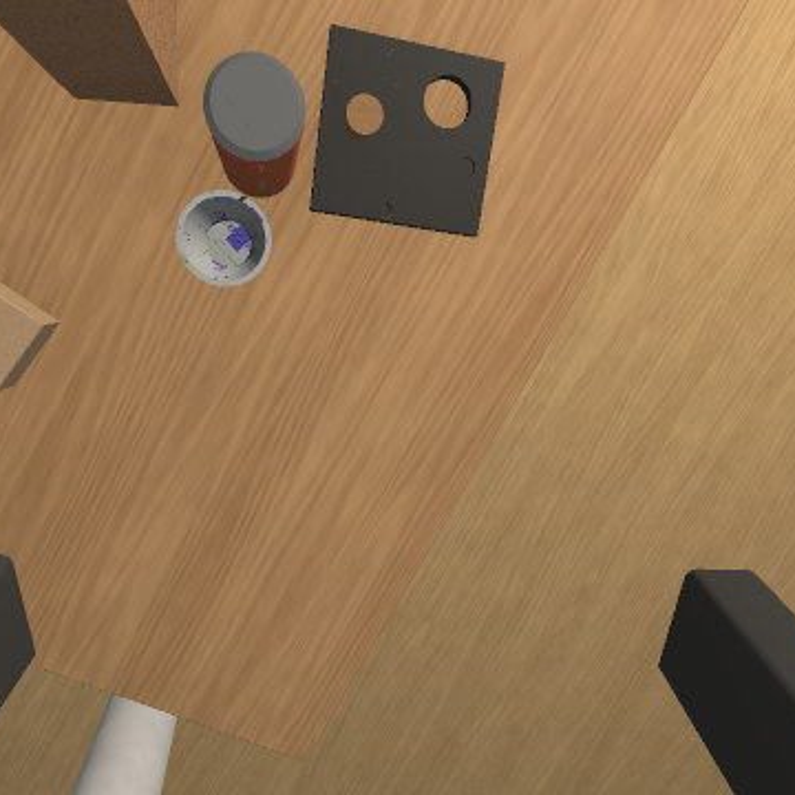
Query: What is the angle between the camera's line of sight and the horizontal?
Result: 73 deg
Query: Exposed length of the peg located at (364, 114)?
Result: 2 centimeters
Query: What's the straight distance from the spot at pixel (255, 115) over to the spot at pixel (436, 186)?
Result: 18 centimeters
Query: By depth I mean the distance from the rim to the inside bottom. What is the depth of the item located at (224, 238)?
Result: 4 centimeters
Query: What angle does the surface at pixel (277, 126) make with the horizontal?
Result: 1 deg
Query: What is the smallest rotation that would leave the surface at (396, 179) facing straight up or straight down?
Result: 0 deg
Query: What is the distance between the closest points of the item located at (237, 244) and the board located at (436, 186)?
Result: 4 centimeters
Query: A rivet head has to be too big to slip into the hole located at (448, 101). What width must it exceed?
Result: 4 centimeters
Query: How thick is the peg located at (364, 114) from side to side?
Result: 3 centimeters
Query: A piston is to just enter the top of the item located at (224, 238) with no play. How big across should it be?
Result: 6 centimeters
